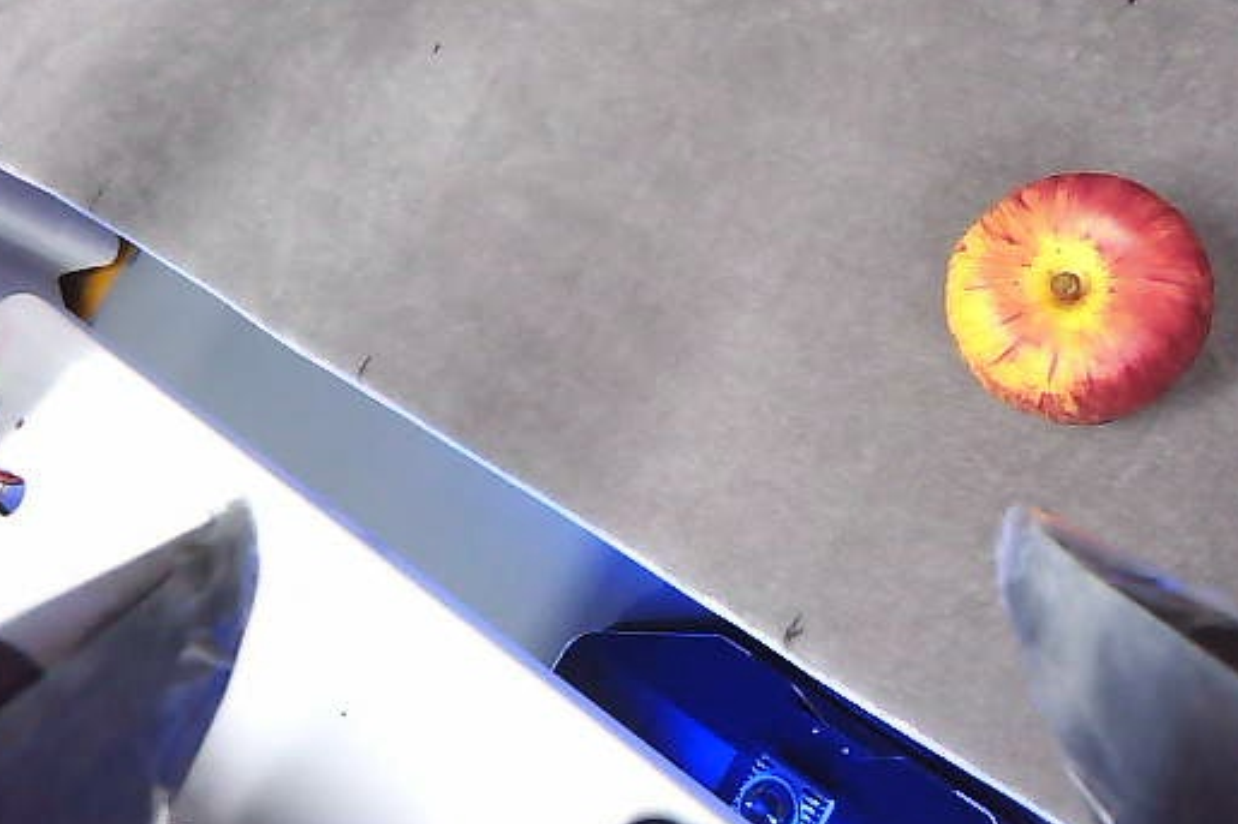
From the image, the width of the apple near (1080, 291) is estimated at 2.7 in.
